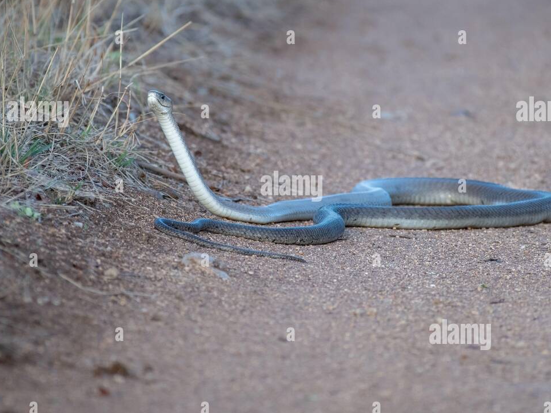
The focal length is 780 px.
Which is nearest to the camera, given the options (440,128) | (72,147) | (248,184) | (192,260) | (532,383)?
(532,383)

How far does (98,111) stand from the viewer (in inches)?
252

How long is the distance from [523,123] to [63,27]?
211 inches

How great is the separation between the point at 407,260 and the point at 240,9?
7.88 metres

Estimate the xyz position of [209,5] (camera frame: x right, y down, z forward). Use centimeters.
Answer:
(-99, -300, 1166)

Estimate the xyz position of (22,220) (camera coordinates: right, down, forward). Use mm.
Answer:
(-1484, 84, 4582)

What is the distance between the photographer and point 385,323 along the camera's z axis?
427 cm

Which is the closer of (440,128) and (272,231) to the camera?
(272,231)

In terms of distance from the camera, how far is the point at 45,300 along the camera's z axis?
13.0 feet

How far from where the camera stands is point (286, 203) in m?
6.20

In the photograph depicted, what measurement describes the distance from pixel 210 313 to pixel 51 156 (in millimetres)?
1849

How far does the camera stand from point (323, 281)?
4847mm

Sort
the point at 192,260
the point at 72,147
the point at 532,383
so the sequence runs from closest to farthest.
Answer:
1. the point at 532,383
2. the point at 192,260
3. the point at 72,147

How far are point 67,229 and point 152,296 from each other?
838 millimetres

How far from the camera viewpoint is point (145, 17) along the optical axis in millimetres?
9036

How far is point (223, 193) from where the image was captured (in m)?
6.44

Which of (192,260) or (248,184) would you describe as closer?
(192,260)

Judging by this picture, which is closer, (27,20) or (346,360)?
(346,360)

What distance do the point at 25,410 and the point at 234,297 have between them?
1481mm

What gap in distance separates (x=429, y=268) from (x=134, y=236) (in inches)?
77.5

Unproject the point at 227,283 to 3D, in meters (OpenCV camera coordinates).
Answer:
(-0.28, 0.45, 4.60)

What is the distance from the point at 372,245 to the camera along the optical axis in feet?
18.7

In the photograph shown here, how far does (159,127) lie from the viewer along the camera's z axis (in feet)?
23.1
